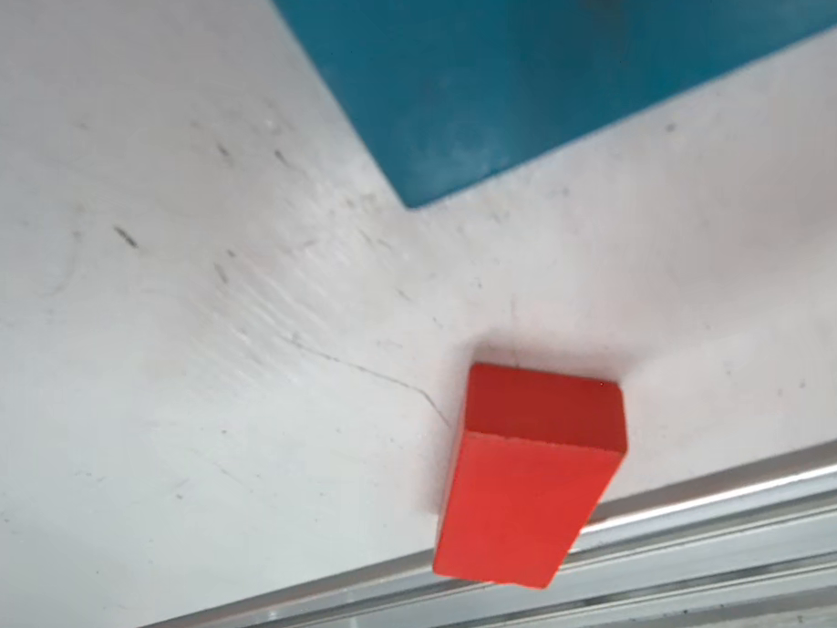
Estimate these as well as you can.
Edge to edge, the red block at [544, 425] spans 3.0 centimeters.
